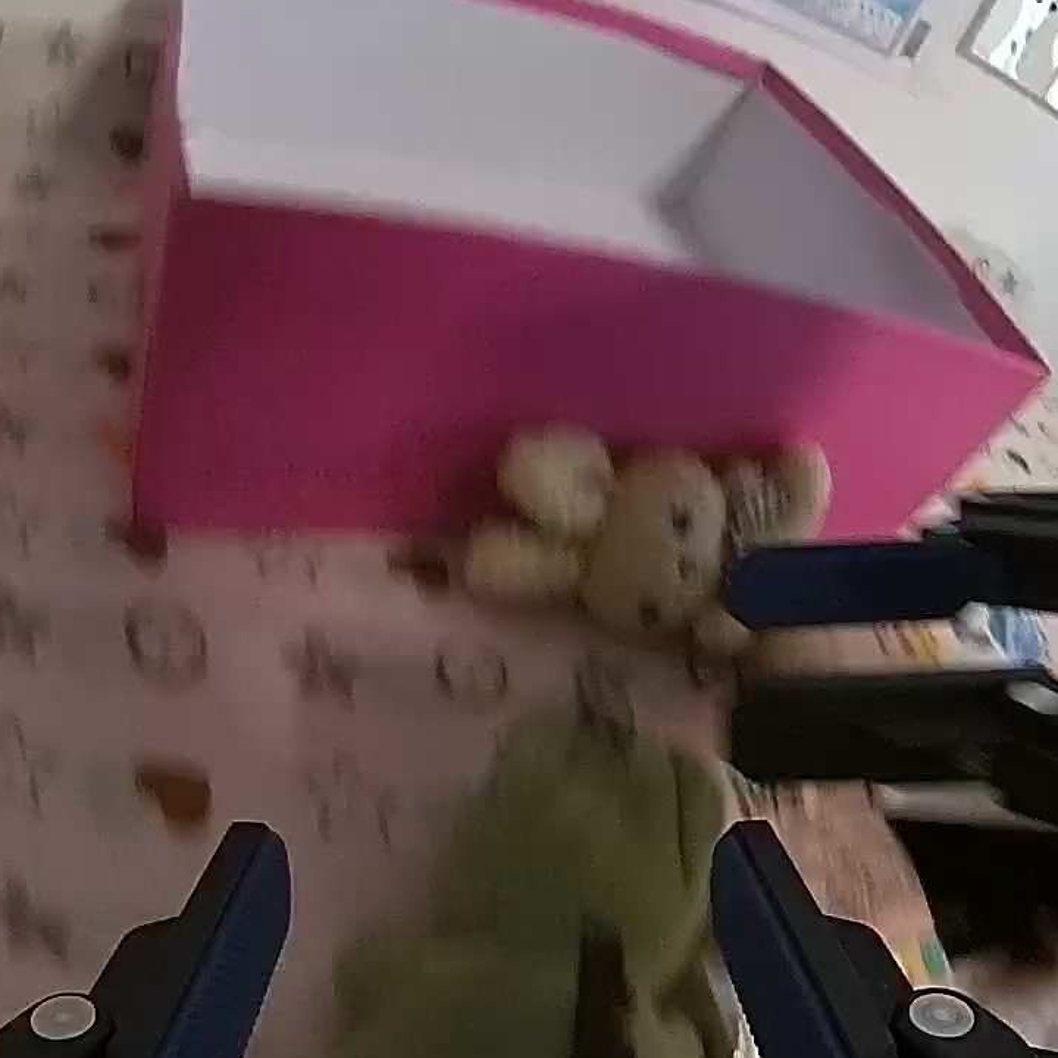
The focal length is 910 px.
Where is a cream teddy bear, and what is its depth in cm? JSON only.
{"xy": [639, 538], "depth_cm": 24.1}
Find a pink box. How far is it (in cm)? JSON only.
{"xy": [387, 279], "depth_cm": 18.4}
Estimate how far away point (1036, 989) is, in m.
0.233
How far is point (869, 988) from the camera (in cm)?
7.8
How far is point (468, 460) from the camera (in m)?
0.240
